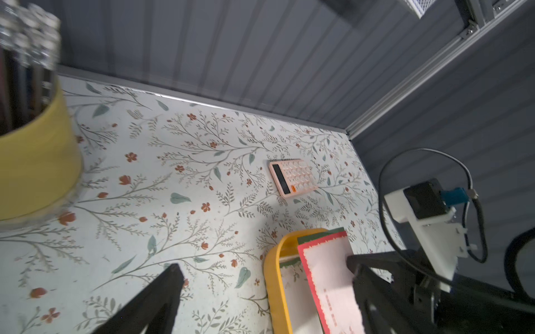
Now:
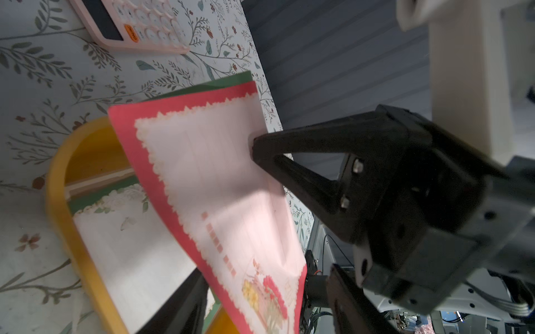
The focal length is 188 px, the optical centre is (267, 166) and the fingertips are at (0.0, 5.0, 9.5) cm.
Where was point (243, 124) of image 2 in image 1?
[341, 249]
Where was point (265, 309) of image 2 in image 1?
out of view
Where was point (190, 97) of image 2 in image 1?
[319, 239]
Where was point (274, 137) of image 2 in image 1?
[355, 257]
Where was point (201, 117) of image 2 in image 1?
[323, 246]
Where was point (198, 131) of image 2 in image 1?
[322, 252]
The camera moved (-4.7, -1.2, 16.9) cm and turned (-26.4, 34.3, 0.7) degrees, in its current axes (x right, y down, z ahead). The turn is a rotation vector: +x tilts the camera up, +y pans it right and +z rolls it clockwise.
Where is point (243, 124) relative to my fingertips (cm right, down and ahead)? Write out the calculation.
In image 1: (341, 249)
Lens distortion: small, but non-square pixels can throw off triangulation
Depth by eye ≈ 11.1 cm
Right of the camera ≈ -1.4 cm
Down from the camera ≈ -2.3 cm
Offset = (right, down, depth) − fingertips = (-1.4, -2.3, 11.1) − (0.0, 5.0, 9.5) = (-1.4, -7.3, 1.6) cm
Would the fingertips close on that exact spot? no
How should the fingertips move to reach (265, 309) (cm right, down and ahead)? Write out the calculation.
In image 1: out of view, so can't triangulate
Depth by eye ≈ 11.8 cm
Right of the camera ≈ -0.1 cm
Down from the camera ≈ 8.4 cm
Offset = (right, down, depth) − fingertips = (-0.1, 8.4, 11.8) − (0.0, 5.0, 9.5) = (-0.1, 3.4, 2.3) cm
Would the fingertips close on that exact spot? no
